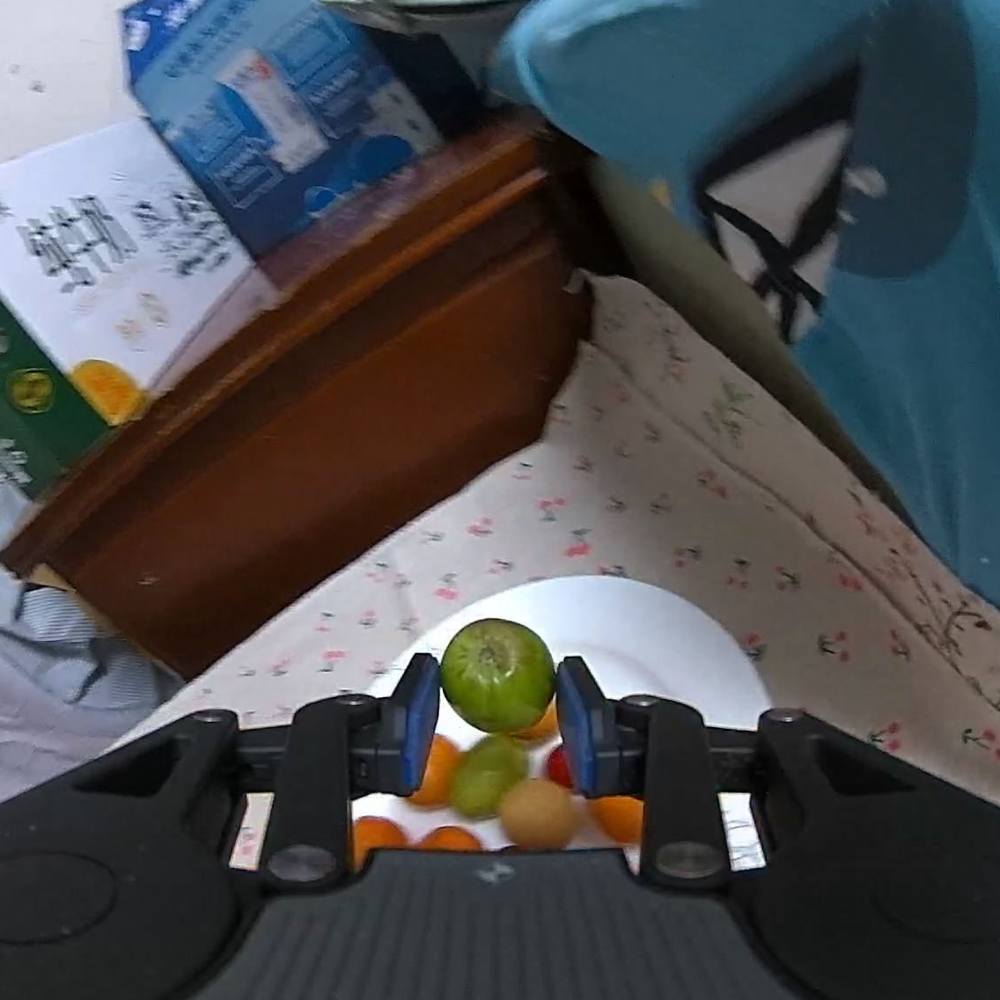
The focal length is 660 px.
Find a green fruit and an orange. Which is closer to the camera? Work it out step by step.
Green fruit: at (495, 669), depth ~ 13.9 cm
Orange: at (613, 812), depth ~ 19.6 cm
Depths: 13.9 < 19.6
Closer: green fruit
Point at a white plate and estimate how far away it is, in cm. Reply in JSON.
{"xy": [642, 637], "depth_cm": 25.7}
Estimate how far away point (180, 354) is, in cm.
40.9
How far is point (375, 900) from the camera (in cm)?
5.1
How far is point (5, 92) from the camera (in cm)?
50.0
